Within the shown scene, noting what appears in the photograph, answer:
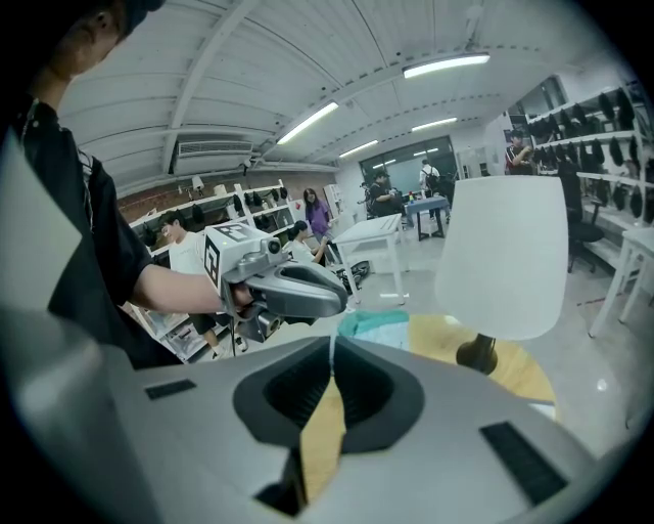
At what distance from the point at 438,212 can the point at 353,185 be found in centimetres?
351.1

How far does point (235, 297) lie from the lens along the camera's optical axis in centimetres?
16.1

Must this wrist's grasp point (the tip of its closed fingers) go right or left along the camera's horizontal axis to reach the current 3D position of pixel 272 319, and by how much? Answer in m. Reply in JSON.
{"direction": "left", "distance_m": 0.072}

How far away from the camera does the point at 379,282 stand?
2.029m

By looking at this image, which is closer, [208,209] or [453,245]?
[453,245]

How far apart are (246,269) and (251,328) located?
0.288ft

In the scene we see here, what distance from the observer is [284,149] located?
335.9 cm

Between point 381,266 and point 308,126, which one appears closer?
point 381,266

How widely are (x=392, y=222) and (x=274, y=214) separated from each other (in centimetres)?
277.1

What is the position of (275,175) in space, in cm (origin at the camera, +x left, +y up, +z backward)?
(155.3, 228.6, -367.5)

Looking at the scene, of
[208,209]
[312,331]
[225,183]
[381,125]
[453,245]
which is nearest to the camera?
[453,245]

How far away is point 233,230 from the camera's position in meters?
0.186

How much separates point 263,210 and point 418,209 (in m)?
2.845

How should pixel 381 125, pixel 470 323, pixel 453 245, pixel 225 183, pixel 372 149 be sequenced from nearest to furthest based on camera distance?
pixel 470 323
pixel 453 245
pixel 225 183
pixel 381 125
pixel 372 149

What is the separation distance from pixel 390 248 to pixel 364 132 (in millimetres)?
3929

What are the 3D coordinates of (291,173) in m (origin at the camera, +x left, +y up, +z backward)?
(1.239, 2.599, -4.141)

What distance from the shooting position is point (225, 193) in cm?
204.6

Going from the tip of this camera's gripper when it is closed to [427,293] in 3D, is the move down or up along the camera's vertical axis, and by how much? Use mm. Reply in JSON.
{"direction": "down", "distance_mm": 304}

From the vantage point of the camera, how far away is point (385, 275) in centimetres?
213.6

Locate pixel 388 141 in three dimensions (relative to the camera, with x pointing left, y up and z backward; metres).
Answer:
(-1.901, 4.093, -4.353)

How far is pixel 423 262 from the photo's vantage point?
6.963ft

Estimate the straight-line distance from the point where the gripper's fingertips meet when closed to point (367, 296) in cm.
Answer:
183.7

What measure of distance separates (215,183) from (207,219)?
2.632 ft

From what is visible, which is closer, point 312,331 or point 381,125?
point 312,331

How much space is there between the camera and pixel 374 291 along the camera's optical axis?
1.900 m

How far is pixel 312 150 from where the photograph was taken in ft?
13.109

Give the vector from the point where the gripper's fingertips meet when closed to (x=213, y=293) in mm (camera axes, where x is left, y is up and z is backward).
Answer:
(160, 8, -73)
